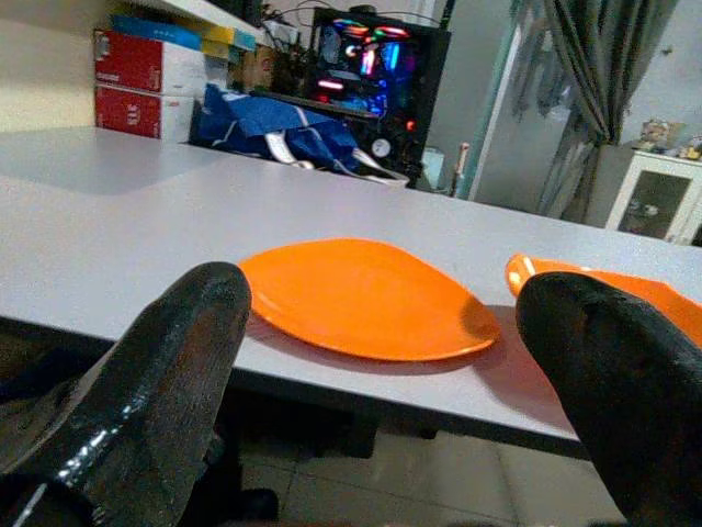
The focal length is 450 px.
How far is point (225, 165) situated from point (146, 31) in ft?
1.24

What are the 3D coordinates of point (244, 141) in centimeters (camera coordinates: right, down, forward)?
(-24.7, -26.6, 102.1)

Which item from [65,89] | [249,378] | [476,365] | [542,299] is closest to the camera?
[542,299]

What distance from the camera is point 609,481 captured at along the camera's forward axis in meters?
0.07

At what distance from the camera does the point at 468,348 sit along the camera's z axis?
0.33 metres

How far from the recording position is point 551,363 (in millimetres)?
90

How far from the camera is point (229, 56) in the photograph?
1.10 meters

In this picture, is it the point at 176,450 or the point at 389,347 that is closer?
the point at 176,450

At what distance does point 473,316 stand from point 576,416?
1.066ft

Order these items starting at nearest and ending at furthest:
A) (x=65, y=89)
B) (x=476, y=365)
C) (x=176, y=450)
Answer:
(x=176, y=450), (x=476, y=365), (x=65, y=89)

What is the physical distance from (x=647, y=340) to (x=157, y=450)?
73 mm

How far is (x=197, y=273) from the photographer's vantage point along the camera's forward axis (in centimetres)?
8.6

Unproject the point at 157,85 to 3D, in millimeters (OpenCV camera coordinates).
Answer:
(-406, -359, 925)

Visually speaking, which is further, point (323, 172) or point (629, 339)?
point (323, 172)

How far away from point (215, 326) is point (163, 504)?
0.03 m

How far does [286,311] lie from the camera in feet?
1.16

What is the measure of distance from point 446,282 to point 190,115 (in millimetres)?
857

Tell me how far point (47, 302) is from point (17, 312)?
0.02 metres

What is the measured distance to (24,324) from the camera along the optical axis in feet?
0.93

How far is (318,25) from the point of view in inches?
53.99

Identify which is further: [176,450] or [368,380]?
[368,380]

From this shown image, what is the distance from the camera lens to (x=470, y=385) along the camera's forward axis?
1.021ft

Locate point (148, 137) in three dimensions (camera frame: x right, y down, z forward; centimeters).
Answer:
(-44.0, -25.8, 96.1)
